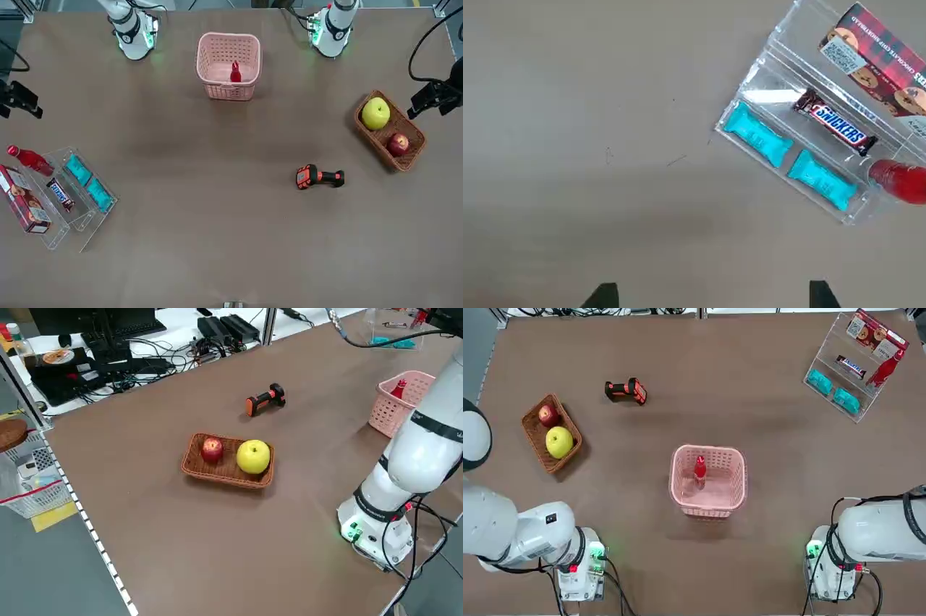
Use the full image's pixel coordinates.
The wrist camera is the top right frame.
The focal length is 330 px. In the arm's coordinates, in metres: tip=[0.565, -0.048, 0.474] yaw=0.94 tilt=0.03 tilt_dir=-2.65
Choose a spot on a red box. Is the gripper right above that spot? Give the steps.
Red box: at (911, 81)
Where the gripper would land: (737, 171)
Offset right in the picture ≈ 0.204 m
Offset up in the picture ≈ 0.128 m
Picture right, in the arm's axes = (cos(yaw), sin(yaw)) = (cos(0.94), sin(0.94)) = (0.590, 0.808)
Picture up, in the arm's axes = (-sin(yaw), cos(yaw)) = (-0.808, 0.590)
Move = offset right × picture right + offset up × picture up = 0.204 × (0.590, 0.808) + 0.128 × (-0.808, 0.590) = (0.017, 0.240) m
Goal = tip + move = (0.565, -0.048) + (0.017, 0.240) = (0.582, 0.192) m
Length of the move = √(0.017² + 0.240²) = 0.241 m
Lined up (within 0.02 m)? 0.241 ≥ 0.02, so no
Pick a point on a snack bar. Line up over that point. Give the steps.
Snack bar: at (835, 129)
Where the gripper would land: (737, 171)
Offset right in the picture ≈ 0.155 m
Offset up in the picture ≈ 0.077 m
Picture right, in the arm's axes = (cos(yaw), sin(yaw)) = (cos(0.94), sin(0.94)) = (0.590, 0.808)
Picture up, in the arm's axes = (-sin(yaw), cos(yaw)) = (-0.808, 0.590)
Move = offset right × picture right + offset up × picture up = 0.155 × (0.590, 0.808) + 0.077 × (-0.808, 0.590) = (0.029, 0.171) m
Goal = tip + move = (0.565, -0.048) + (0.029, 0.171) = (0.594, 0.123) m
Length of the move = √(0.029² + 0.171²) = 0.173 m
Lined up before moving (within 0.02 m)? 0.173 ≥ 0.02, so no
